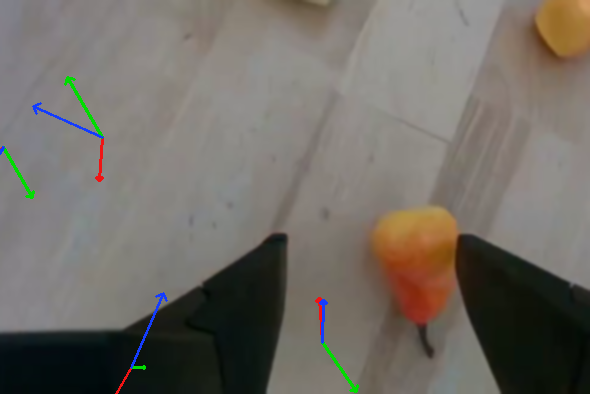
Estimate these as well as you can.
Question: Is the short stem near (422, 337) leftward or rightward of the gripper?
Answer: Right

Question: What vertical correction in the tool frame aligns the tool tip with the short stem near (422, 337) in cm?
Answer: 4.1 centimetres down

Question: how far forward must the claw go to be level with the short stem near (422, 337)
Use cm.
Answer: 1.1 centimetres

